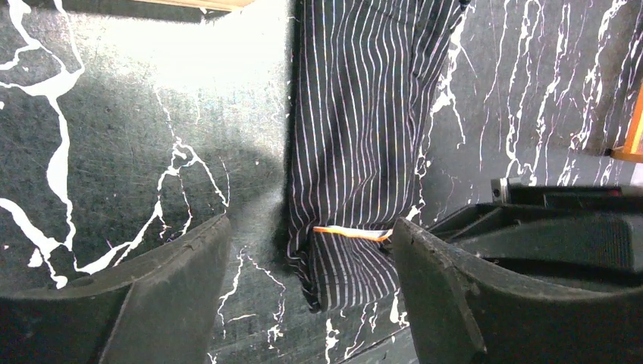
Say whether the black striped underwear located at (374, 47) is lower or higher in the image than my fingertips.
higher

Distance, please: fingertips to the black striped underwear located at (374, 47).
~4in

